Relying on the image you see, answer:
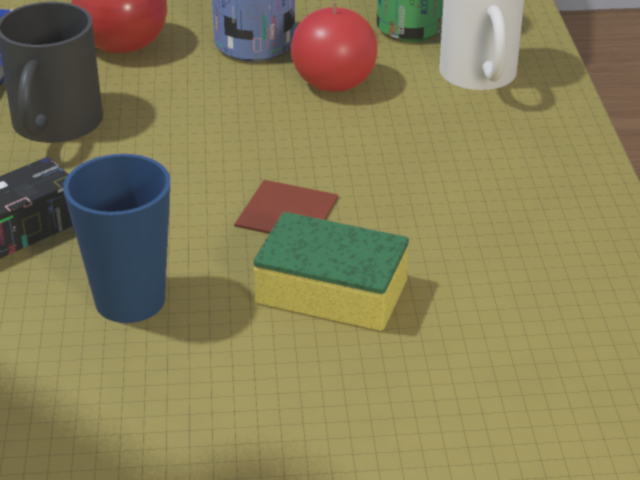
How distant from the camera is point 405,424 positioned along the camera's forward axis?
81.6cm

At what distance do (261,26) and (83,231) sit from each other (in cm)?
36.0

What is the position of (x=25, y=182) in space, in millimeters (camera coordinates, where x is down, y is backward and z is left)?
(-41, -956, 211)

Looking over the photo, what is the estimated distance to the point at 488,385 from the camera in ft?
2.766

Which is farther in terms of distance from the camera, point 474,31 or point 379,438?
point 474,31

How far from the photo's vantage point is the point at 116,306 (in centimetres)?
88.0

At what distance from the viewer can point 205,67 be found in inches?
45.63

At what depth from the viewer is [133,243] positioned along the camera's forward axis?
843 mm

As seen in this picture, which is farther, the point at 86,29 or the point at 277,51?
the point at 277,51

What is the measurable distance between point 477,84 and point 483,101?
0.020 metres

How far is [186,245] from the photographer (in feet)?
3.143

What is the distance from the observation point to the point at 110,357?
34.00 inches

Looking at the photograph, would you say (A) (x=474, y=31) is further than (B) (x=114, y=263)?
Yes

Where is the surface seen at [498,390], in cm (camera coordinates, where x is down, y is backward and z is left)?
(9.4, -83.9, -11.2)

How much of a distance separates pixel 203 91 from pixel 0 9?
0.739 ft

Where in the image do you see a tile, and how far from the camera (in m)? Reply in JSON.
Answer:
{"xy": [281, 201], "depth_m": 0.997}

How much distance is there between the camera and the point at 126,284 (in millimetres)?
866

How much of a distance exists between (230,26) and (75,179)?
0.328 m

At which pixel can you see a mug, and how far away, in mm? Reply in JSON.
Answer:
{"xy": [480, 42], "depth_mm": 1102}
